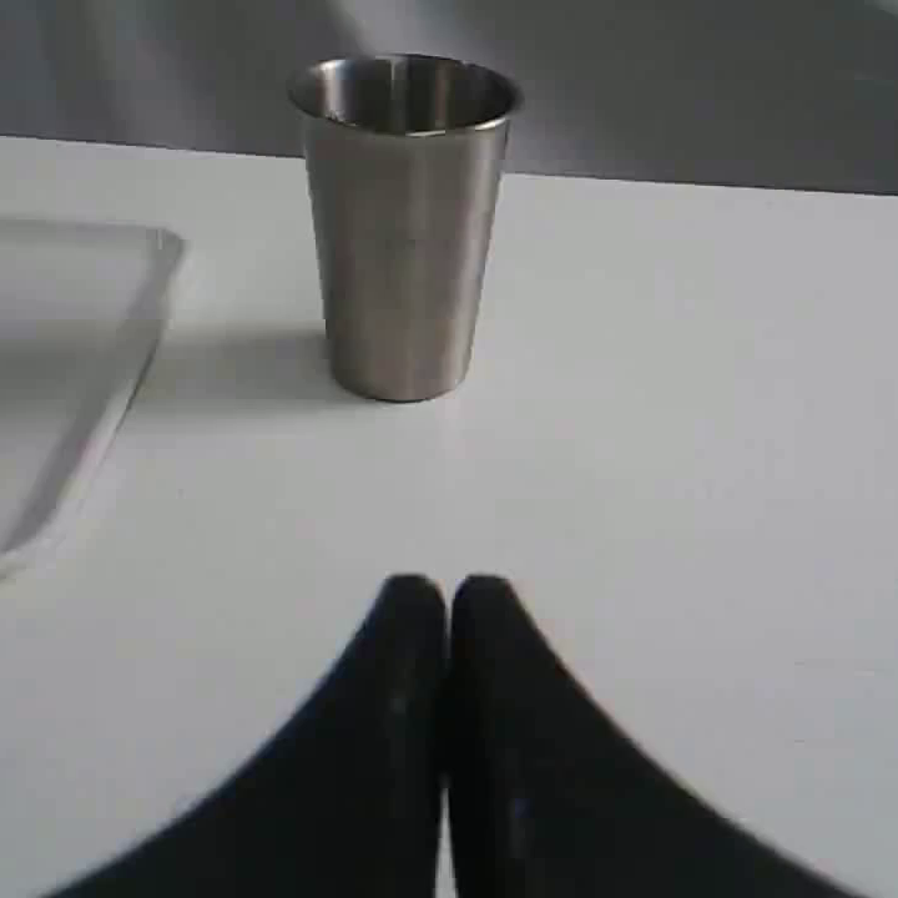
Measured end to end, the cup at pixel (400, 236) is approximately 13.8cm.
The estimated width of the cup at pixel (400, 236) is 7.0cm.
